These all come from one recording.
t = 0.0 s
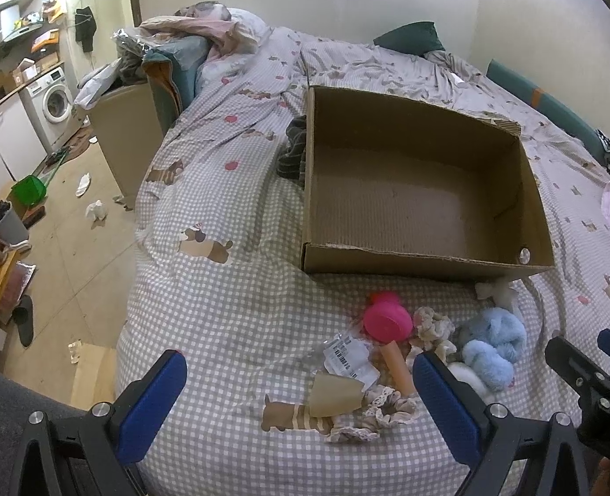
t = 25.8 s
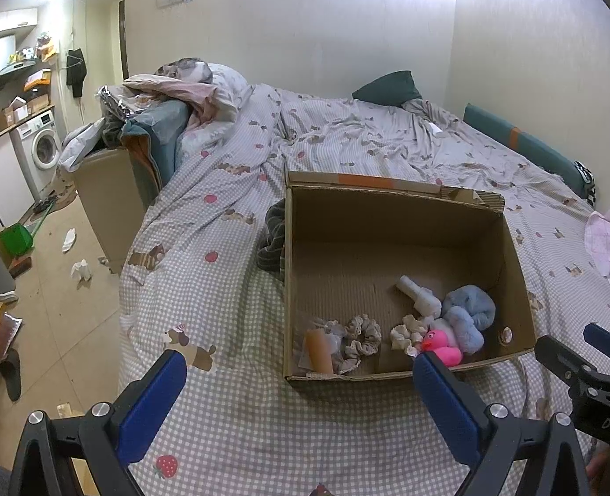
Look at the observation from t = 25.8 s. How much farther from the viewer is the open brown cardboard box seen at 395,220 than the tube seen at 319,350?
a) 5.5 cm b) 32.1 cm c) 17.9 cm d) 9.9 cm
a

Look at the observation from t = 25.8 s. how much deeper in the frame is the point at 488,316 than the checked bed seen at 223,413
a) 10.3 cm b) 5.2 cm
b

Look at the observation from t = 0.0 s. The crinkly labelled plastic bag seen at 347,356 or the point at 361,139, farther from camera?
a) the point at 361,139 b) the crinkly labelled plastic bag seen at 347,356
a

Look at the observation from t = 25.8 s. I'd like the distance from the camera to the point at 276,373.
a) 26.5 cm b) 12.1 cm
a

